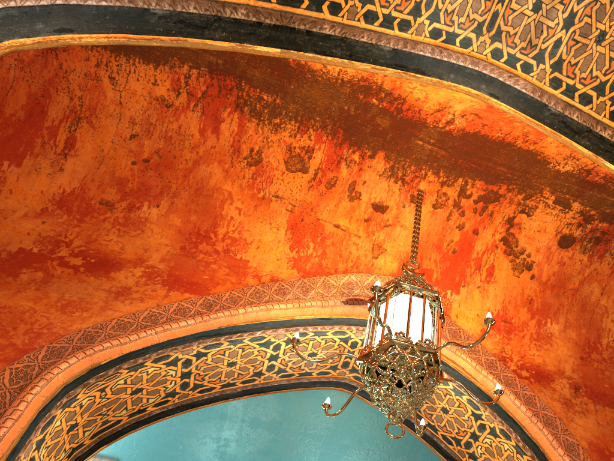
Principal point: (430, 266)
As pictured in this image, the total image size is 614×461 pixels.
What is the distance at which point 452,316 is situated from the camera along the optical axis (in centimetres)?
459

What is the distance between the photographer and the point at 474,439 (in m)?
4.55

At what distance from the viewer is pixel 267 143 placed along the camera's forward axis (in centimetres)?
427

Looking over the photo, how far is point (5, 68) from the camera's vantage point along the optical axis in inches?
153

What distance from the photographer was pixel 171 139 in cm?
418

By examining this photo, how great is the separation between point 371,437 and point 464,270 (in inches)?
92.1

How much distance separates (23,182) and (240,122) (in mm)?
1665

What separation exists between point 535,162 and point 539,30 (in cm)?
148

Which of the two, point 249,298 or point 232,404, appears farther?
point 232,404

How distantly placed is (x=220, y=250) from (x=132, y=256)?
0.62 metres

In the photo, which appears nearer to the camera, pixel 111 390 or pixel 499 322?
pixel 111 390

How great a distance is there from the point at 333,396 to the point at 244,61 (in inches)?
127

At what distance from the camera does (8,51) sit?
1822 mm

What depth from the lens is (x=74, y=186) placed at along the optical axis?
3993 mm

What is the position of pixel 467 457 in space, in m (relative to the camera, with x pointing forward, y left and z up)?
(4.69, -0.37, -1.75)

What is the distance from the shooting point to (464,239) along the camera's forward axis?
4713 millimetres

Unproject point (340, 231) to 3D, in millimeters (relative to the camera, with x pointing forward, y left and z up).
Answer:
(4486, 790, 314)

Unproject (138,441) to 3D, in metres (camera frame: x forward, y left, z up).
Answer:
(5.92, 3.35, -2.02)

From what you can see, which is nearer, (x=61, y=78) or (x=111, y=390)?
(x=111, y=390)

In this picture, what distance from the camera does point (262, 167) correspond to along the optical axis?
432cm

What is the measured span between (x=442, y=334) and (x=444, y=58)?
232 cm

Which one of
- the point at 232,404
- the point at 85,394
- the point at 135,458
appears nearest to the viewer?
the point at 85,394

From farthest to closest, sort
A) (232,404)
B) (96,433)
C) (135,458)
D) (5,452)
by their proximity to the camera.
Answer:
1. (135,458)
2. (232,404)
3. (96,433)
4. (5,452)
